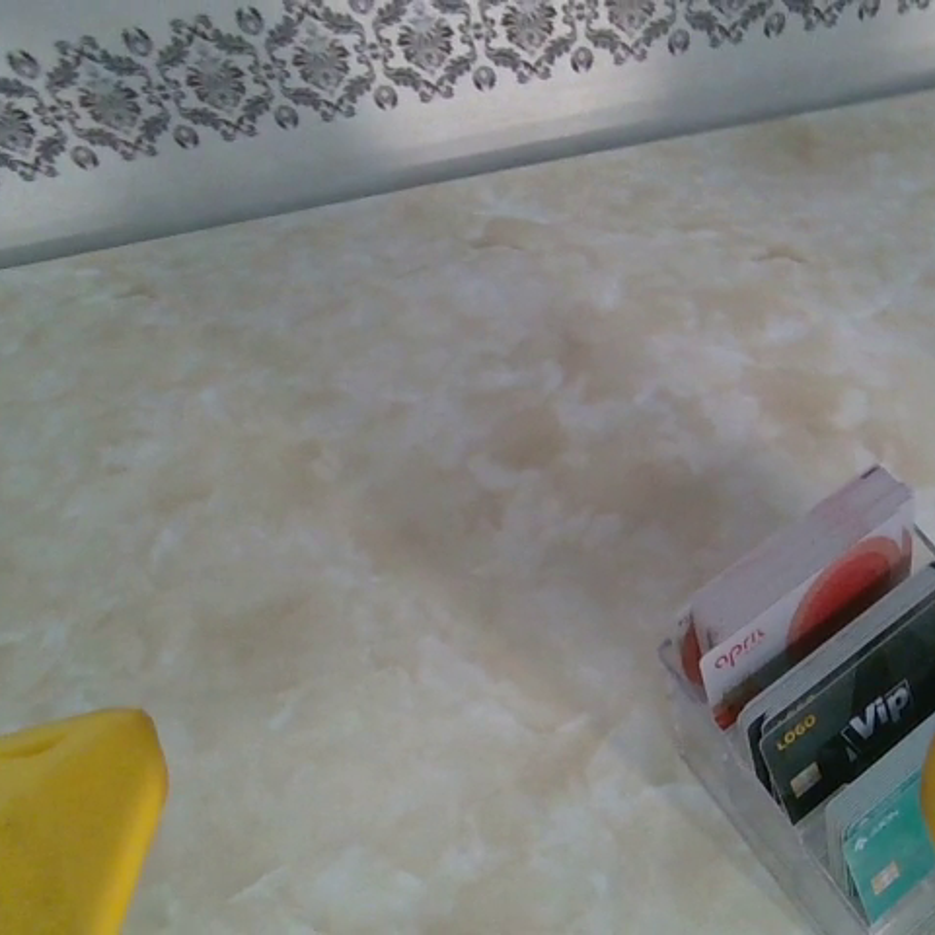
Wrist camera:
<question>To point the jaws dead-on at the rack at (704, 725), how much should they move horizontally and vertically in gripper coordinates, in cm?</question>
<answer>right by 5.4, down by 11.2</answer>
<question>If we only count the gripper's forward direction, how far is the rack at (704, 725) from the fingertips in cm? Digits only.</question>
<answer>12.0</answer>
